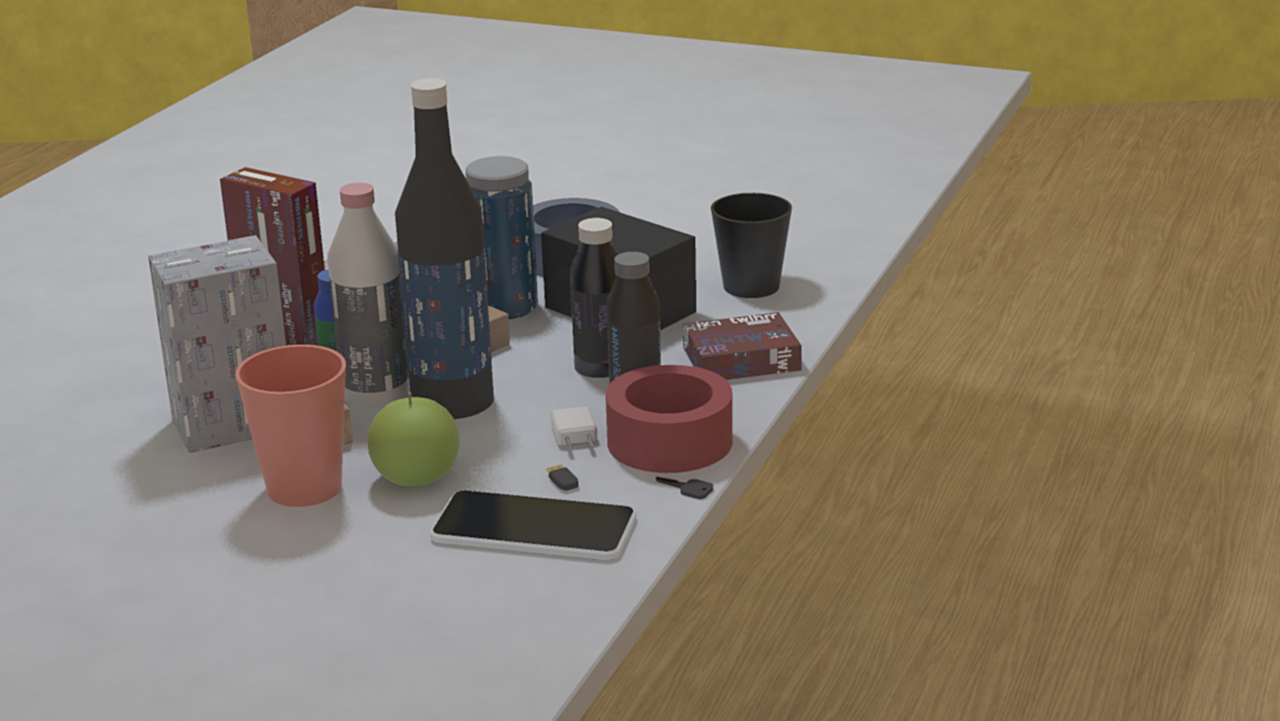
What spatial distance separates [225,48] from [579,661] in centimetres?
331.9

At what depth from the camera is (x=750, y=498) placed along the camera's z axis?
9.957ft

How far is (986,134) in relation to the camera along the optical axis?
7.893ft

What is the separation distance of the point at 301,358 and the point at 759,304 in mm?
516

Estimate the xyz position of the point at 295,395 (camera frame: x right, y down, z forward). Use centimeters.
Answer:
(-27.5, 2.8, 158.0)

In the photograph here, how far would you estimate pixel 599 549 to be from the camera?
155.2cm

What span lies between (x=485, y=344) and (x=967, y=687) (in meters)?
1.089

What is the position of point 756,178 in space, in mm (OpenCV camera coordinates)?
(135, -210, 2284)

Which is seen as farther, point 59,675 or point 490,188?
point 490,188

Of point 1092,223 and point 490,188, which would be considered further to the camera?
point 1092,223

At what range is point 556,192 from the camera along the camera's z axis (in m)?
2.262

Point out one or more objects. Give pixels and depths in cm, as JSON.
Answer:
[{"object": "charger", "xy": [574, 426], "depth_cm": 171.7}, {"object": "box", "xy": [743, 346], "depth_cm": 182.8}]

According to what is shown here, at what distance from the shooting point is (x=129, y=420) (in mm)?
1785

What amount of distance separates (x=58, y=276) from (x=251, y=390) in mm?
591

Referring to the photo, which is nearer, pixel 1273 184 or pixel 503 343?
pixel 503 343

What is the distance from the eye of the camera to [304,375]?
1.663m

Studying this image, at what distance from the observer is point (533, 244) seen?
194.0cm

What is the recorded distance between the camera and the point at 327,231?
2.173 metres
